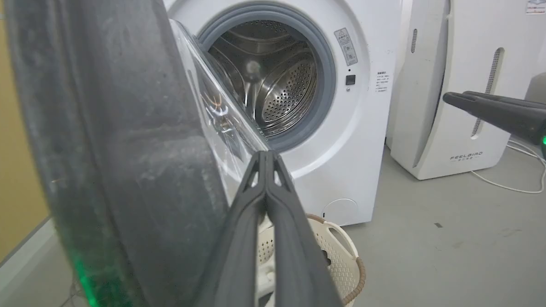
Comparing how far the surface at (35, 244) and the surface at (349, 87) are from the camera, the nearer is the surface at (349, 87).
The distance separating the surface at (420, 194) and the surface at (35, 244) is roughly 1.42 metres.
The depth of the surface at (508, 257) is 0.58 metres.
